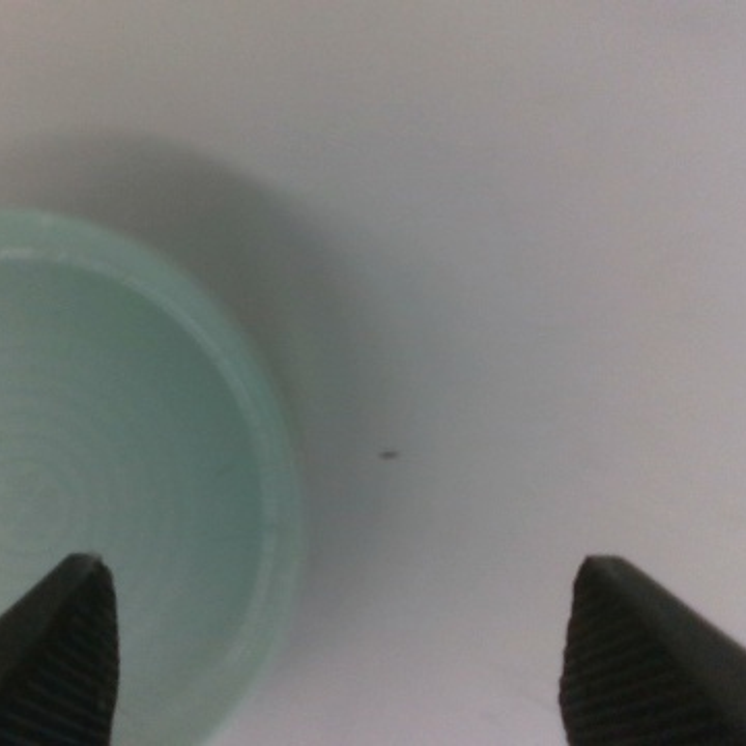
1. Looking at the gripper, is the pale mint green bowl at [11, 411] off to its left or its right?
left
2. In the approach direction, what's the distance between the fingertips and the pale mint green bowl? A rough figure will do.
172 mm
